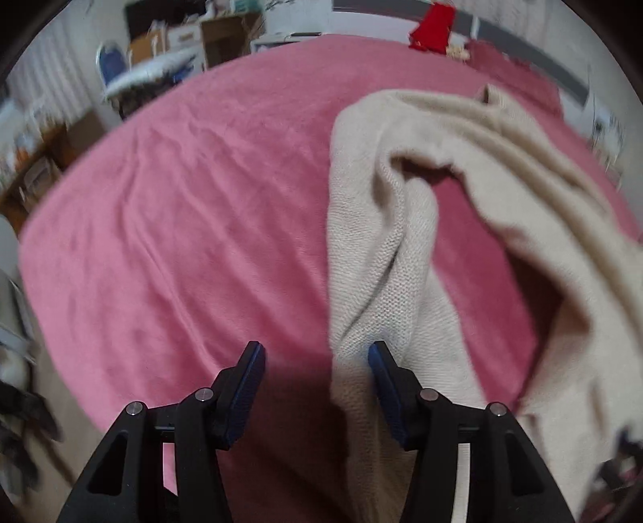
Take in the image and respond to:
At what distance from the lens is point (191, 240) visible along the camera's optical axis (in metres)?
0.153

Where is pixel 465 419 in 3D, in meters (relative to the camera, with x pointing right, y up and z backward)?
(0.050, -0.046, -0.063)

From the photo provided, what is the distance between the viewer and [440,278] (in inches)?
5.44

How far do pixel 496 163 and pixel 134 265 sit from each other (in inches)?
12.62

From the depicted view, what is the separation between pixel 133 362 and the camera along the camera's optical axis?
4.47 inches

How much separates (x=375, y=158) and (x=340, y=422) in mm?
165

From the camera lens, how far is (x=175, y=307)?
131mm

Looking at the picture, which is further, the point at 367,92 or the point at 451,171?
the point at 367,92

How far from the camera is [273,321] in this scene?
126mm

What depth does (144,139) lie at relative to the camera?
0.803 ft

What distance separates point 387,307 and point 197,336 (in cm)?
10.1

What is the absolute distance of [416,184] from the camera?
15.6 centimetres

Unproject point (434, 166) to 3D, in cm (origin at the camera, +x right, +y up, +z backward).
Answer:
(9.2, 9.0, -16.3)

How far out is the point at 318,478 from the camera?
9.0 cm

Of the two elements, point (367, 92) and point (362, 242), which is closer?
point (362, 242)

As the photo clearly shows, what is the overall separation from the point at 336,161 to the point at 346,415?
16.5 cm

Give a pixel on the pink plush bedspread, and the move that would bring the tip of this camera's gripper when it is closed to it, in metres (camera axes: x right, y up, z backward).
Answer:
(181, 224), offset (-0.099, 0.077, -0.030)

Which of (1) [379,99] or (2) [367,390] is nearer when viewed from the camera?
(2) [367,390]
